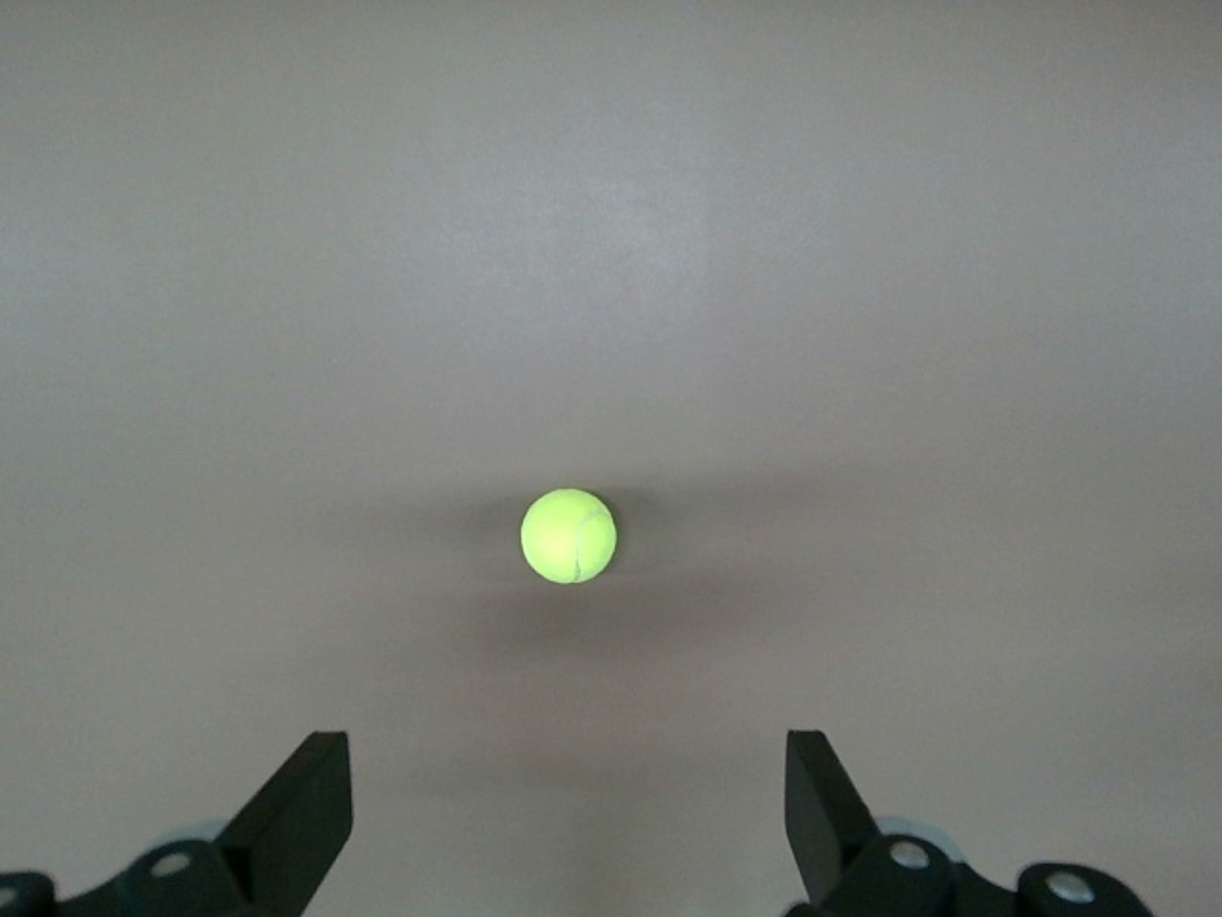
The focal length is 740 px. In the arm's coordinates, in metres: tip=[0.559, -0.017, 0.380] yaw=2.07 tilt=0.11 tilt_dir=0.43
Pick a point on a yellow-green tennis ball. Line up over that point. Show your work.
Yellow-green tennis ball: at (566, 526)
Where the gripper would land: (605, 456)
Error right in the image ≈ -0.024 m
Error up in the image ≈ -0.034 m
Image right, in the arm's axes = (cos(yaw), sin(yaw)) = (cos(2.07), sin(2.07)) = (-0.479, 0.878)
Image up, in the arm's axes = (-sin(yaw), cos(yaw)) = (-0.878, -0.479)
Move = error right * image right + error up * image up = -0.024 * (-0.479, 0.878) + (-0.034) * (-0.878, -0.479) = (0.041, -0.005) m
Target = tip + move = (0.559, -0.017) + (0.041, -0.005) = (0.600, -0.022) m
Distance to move = sqrt(0.041^2 + (-0.005)^2) = 0.041 m
Lined up already (within 0.02 m)? 0.041 >= 0.02, so no
